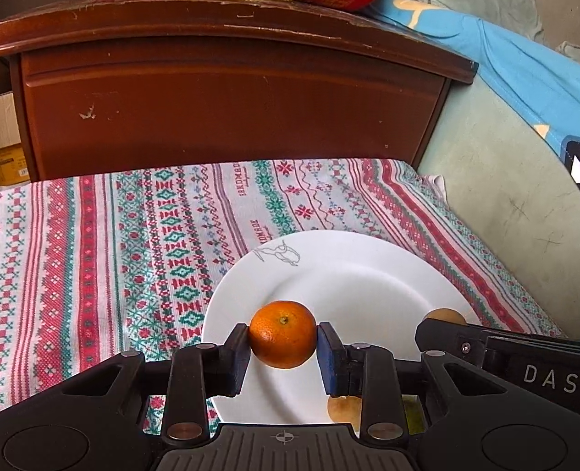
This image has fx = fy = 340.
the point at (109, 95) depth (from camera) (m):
0.242
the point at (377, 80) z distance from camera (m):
0.314
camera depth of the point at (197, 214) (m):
0.273
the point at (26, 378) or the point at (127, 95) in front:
point at (26, 378)
